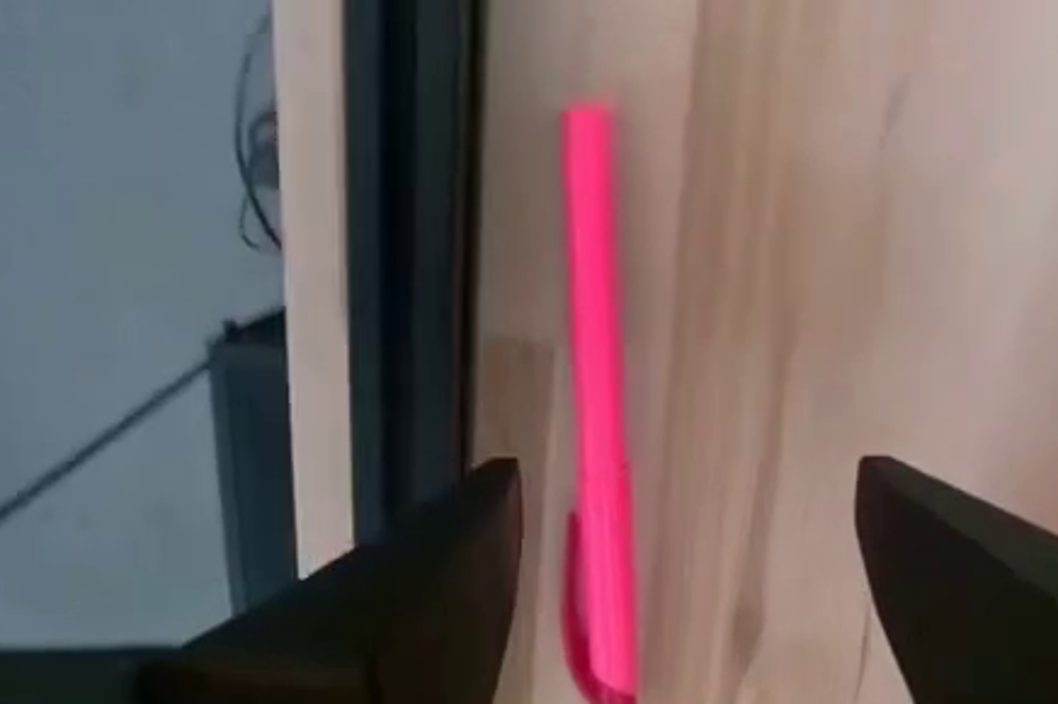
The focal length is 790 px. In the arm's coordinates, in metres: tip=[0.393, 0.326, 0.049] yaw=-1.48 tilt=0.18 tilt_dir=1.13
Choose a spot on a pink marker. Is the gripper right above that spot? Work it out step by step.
Pink marker: at (598, 404)
Where the gripper would land: (717, 386)
Gap right in the picture ≈ -0.023 m
Gap up in the picture ≈ -0.002 m
Picture right, in the arm's axes = (cos(yaw), sin(yaw)) = (cos(-1.48), sin(-1.48)) = (0.091, -0.996)
Picture up, in the arm's axes = (-sin(yaw), cos(yaw)) = (0.996, 0.091)
Move = gap right × picture right + gap up × picture up = -0.023 × (0.091, -0.996) + (-0.002) × (0.996, 0.091) = (-0.004, 0.023) m
Target = tip + move = (0.393, 0.326) + (-0.004, 0.023) = (0.389, 0.349) m
Distance to move = √((-0.004)² + 0.023²) = 0.023 m
Lined up (within 0.02 m)? 0.023 ≥ 0.02, so no
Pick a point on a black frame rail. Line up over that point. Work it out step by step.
Black frame rail: at (413, 234)
Where the gripper would land: (717, 386)
Gap right in the picture ≈ -0.054 m
Gap up in the picture ≈ 0.033 m
Picture right, in the arm's axes = (cos(yaw), sin(yaw)) = (cos(-1.48), sin(-1.48)) = (0.091, -0.996)
Picture up, in the arm's axes = (-sin(yaw), cos(yaw)) = (0.996, 0.091)
Move = gap right × picture right + gap up × picture up = -0.054 × (0.091, -0.996) + 0.033 × (0.996, 0.091) = (0.028, 0.057) m
Target = tip + move = (0.393, 0.326) + (0.028, 0.057) = (0.421, 0.383) m
Distance to move = √(0.028² + 0.057²) = 0.064 m
Lined up to begin with (within 0.02 m)? 0.064 ≥ 0.02, so no
